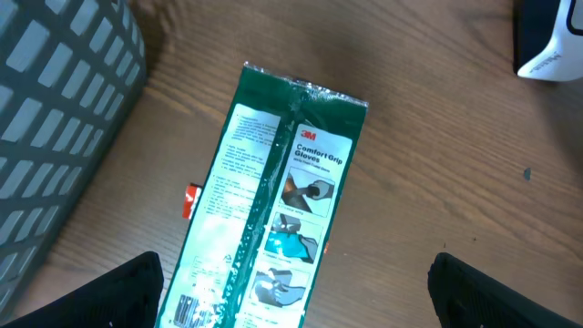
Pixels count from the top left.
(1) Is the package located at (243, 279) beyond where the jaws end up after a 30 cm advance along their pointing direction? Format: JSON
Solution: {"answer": false}
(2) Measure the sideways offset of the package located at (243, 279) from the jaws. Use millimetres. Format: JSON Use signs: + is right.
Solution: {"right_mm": -48}
